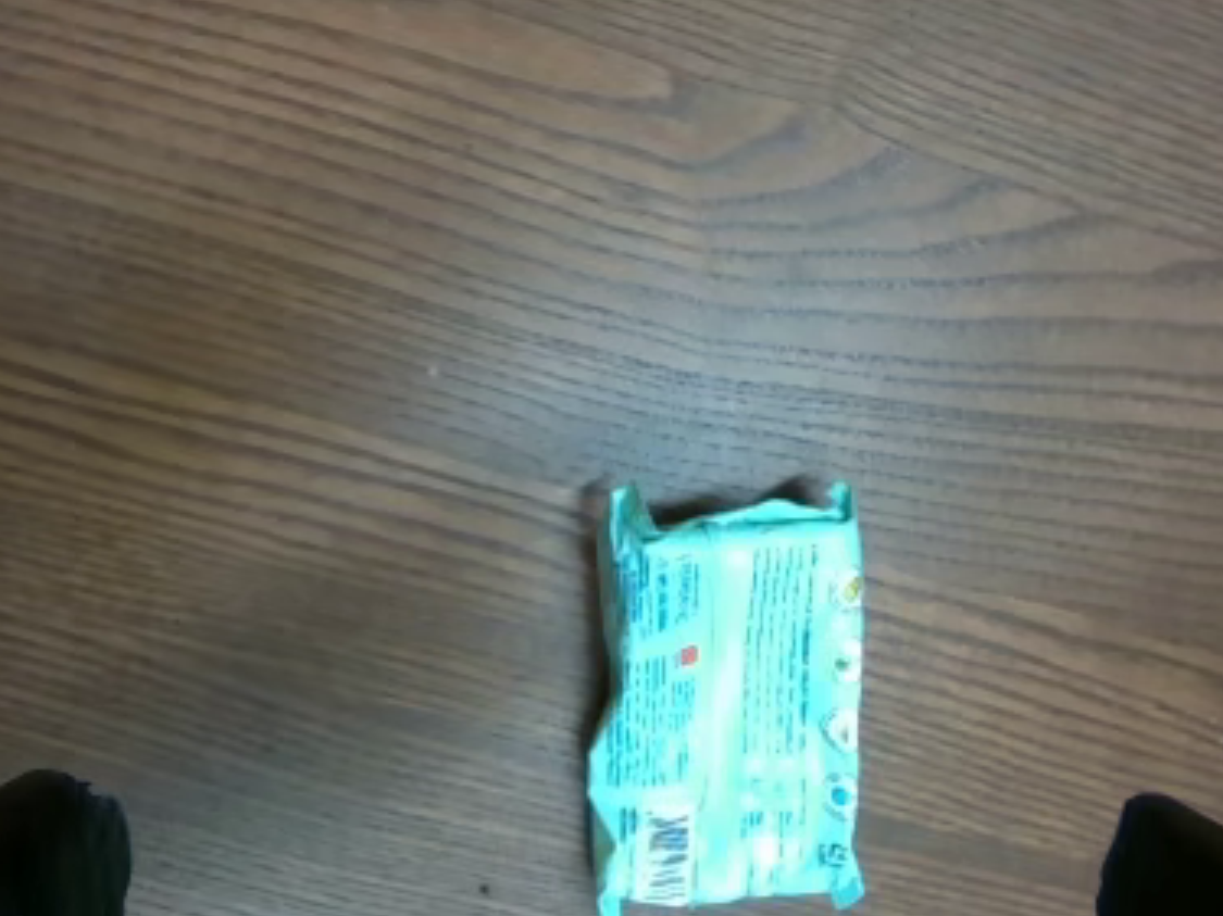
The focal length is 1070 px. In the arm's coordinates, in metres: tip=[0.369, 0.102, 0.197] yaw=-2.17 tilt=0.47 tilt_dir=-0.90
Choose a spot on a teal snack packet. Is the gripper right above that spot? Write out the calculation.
Teal snack packet: pixel (722, 754)
Spot straight below the gripper: (490, 578)
Offset right in the image ≈ 0.062 m
Offset up in the image ≈ -0.047 m
Image right, in the arm's axes = (cos(yaw), sin(yaw)) = (cos(-2.17), sin(-2.17)) = (-0.564, -0.826)
Image up, in the arm's axes = (-sin(yaw), cos(yaw)) = (0.826, -0.564)
Move = offset right × image right + offset up × image up = 0.062 × (-0.564, -0.826) + (-0.047) × (0.826, -0.564) = (-0.074, -0.025) m
Target = tip + move = (0.369, 0.102) + (-0.074, -0.025) = (0.295, 0.077) m
Distance to move = √((-0.074)² + (-0.025)²) = 0.078 m
Lined up (within 0.02 m)? 0.078 ≥ 0.02, so no
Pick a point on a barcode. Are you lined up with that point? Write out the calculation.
Barcode: pixel (666, 829)
Spot straight below the gripper: (490, 578)
Offset right in the image ≈ 0.048 m
Offset up in the image ≈ -0.068 m
Image right, in the arm's axes = (cos(yaw), sin(yaw)) = (cos(-2.17), sin(-2.17)) = (-0.564, -0.826)
Image up, in the arm's axes = (-sin(yaw), cos(yaw)) = (0.826, -0.564)
Move = offset right × image right + offset up × image up = 0.048 × (-0.564, -0.826) + (-0.068) × (0.826, -0.564) = (-0.083, -0.001) m
Target = tip + move = (0.369, 0.102) + (-0.083, -0.001) = (0.286, 0.101) m
Distance to move = √((-0.083)² + (-0.001)²) = 0.083 m
Lined up (within 0.02 m)? 0.083 ≥ 0.02, so no
